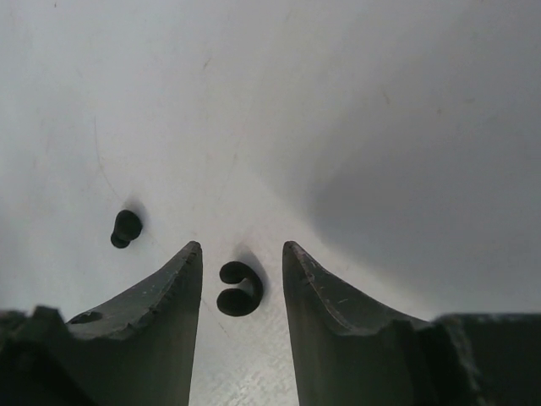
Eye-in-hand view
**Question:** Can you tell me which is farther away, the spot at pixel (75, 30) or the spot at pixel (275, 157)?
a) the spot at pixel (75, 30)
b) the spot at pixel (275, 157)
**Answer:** a

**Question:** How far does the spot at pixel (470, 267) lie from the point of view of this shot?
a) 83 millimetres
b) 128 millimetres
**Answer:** b

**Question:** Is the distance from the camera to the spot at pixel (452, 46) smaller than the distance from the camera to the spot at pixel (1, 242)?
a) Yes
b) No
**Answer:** a

